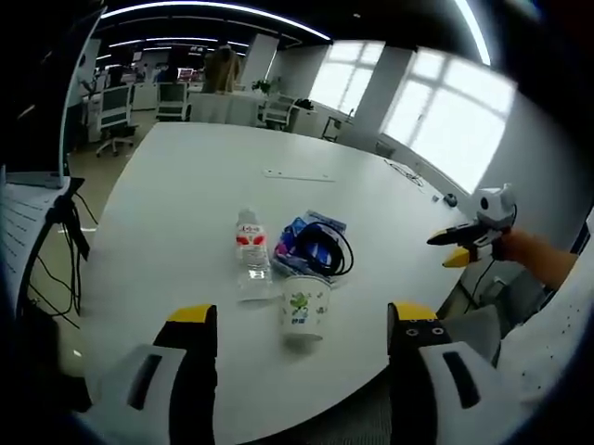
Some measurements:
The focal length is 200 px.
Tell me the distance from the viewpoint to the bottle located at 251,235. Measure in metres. The bottle located at 251,235 lies at roughly 0.299 m from the camera.
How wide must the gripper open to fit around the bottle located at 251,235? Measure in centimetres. The bottle located at 251,235 is roughly 4.5 cm across.
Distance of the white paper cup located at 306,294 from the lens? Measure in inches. The distance between the lens and the white paper cup located at 306,294 is 9.6 in.
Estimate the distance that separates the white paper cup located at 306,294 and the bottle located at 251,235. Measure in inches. The vector from the white paper cup located at 306,294 to the bottle located at 251,235 has a length of 4.9 in.
